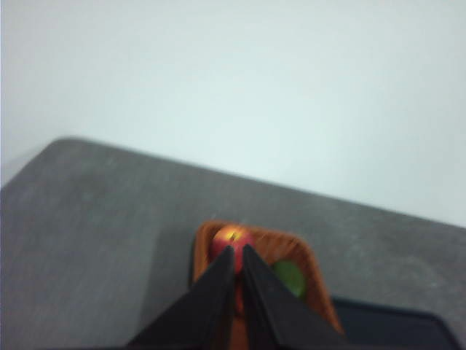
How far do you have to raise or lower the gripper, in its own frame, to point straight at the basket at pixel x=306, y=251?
It's 238 millimetres down in the gripper's frame.
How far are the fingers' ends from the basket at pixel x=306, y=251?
Distance is 446 millimetres.
